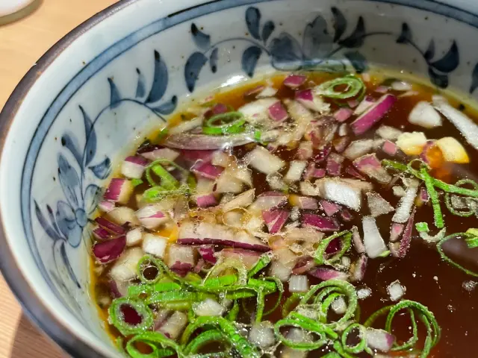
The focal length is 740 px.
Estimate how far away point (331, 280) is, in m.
0.19
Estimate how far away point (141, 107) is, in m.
0.23
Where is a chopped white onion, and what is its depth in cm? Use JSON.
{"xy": [373, 238], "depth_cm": 20.2}
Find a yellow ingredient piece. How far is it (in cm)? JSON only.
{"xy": [452, 151], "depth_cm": 22.1}
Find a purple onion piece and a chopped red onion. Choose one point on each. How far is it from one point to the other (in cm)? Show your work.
Purple onion piece: pixel (373, 114), depth ≈ 23.2 cm
Chopped red onion: pixel (218, 236), depth ≈ 20.3 cm
Offset in the image plane ≈ 6.0 cm
Depth offset = 23.2 − 20.3 = 2.9 cm
Total distance = √(offset in the image plane² + depth offset²) = √(6.0² + 2.9²) = 6.7 cm
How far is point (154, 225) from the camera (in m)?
0.21
